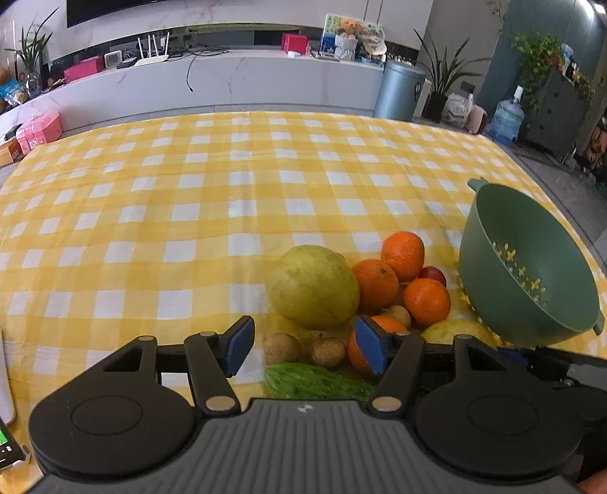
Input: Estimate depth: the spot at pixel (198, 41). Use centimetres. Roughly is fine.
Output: Around 133 centimetres.
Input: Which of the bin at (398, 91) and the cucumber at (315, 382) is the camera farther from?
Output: The bin.
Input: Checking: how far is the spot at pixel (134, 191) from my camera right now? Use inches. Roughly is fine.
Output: Around 12 inches.
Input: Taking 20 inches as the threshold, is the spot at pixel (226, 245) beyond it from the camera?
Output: No.
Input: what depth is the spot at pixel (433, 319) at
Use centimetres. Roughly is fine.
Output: Around 21 centimetres.
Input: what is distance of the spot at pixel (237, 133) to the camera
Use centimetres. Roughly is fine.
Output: Around 41 centimetres.
